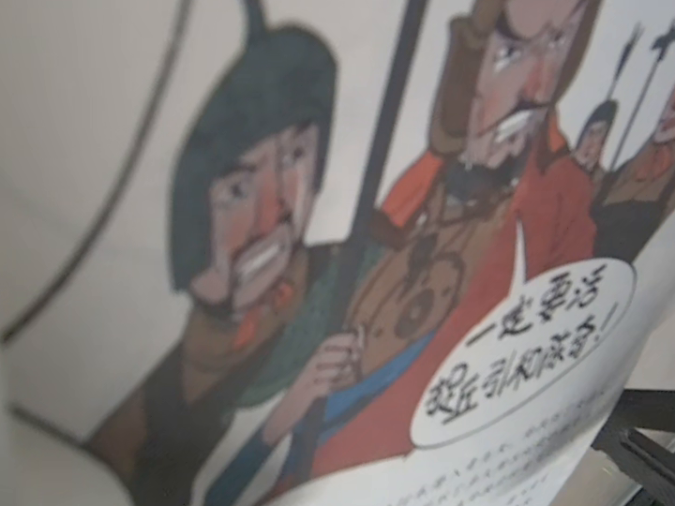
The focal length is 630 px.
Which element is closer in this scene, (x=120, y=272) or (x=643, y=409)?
(x=120, y=272)

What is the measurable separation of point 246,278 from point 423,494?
90 millimetres

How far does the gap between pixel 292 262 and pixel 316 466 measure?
0.142 ft

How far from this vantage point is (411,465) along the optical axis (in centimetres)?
13.0

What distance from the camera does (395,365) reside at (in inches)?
4.08

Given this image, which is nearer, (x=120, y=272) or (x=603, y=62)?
(x=120, y=272)

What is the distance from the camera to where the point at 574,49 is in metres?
0.082

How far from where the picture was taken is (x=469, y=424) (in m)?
0.138

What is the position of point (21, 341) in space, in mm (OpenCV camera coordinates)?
(-30, 8, 58)

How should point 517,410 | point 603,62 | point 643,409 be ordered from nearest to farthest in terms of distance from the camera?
point 603,62, point 517,410, point 643,409

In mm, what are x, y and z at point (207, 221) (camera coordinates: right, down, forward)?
(-13, -3, 63)

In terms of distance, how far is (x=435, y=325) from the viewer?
0.104 meters

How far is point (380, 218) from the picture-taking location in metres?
0.079

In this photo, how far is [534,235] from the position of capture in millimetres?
107

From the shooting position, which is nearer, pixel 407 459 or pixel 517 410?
pixel 407 459

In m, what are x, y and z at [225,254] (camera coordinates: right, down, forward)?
(-0.012, 0.000, 0.067)

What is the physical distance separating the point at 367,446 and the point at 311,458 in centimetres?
1.4

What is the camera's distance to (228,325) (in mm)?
73

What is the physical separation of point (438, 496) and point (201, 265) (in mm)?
106

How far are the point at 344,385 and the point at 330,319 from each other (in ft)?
0.052

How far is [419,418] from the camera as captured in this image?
0.121 meters

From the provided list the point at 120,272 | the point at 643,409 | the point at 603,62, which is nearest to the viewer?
the point at 120,272
